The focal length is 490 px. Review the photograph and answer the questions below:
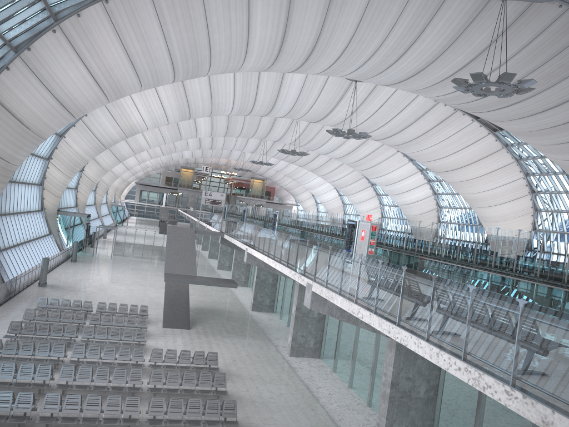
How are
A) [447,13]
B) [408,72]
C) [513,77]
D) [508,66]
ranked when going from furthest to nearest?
[408,72] → [508,66] → [447,13] → [513,77]

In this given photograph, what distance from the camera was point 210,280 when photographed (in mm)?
24838

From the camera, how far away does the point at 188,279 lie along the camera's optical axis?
950 inches

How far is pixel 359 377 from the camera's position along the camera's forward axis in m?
19.8

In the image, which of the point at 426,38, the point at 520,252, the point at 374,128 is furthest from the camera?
the point at 374,128

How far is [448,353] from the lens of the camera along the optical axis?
7185 mm

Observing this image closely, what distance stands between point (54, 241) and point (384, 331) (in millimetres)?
42199

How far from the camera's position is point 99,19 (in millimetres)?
22916

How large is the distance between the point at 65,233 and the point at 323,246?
42.1 m

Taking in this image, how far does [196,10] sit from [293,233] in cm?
1528

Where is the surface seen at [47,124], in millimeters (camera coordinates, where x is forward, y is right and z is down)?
(26864, -12920, -4862)

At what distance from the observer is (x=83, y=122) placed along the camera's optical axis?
4101 centimetres

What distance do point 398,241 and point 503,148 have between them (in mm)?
32431

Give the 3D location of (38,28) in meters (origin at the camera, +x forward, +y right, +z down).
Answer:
(21.86, -10.93, -8.22)

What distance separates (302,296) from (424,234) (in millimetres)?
6976

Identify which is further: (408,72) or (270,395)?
(408,72)

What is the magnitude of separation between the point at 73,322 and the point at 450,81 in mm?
26879

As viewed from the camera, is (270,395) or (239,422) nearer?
(239,422)

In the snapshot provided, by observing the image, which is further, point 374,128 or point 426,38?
point 374,128

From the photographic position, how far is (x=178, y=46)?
2611cm

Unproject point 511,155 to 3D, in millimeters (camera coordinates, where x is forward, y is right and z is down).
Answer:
(49022, 22581, -5777)

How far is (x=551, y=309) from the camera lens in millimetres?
5480

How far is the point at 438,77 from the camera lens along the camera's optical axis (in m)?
32.4
